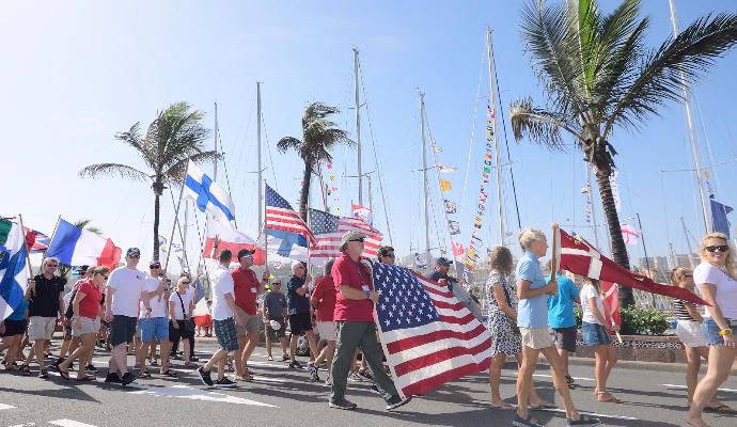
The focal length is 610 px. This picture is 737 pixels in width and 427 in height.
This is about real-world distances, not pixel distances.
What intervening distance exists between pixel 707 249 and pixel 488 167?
26448 mm

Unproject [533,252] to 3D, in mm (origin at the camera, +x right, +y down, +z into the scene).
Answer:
(1563, 369, 5750)

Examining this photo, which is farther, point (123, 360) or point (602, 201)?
point (602, 201)

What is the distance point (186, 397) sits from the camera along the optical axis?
7.62 metres

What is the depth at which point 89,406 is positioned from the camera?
276 inches

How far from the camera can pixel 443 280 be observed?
827 centimetres

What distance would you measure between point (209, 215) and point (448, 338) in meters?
8.51

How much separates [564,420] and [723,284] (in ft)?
6.52

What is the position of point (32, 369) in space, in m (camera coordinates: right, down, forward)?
(-6.09, 2.84, 11.02)

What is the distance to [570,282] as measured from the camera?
780cm

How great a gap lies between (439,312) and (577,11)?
995cm

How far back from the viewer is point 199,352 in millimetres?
14883

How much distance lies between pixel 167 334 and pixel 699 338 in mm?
8008

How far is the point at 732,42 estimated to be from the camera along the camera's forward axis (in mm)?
12719

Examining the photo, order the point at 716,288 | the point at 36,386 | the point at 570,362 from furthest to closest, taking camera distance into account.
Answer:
the point at 570,362 → the point at 36,386 → the point at 716,288

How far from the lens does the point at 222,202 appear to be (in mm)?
14273

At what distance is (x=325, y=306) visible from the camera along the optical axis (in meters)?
9.41

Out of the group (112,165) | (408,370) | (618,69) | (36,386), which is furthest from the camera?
(112,165)

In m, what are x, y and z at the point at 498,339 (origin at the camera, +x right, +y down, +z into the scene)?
(1.45, 1.41, 6.78)

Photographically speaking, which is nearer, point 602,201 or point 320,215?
point 602,201

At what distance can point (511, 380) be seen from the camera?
9297 millimetres

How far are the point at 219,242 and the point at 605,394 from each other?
9.47m

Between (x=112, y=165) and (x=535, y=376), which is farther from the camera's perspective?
(x=112, y=165)
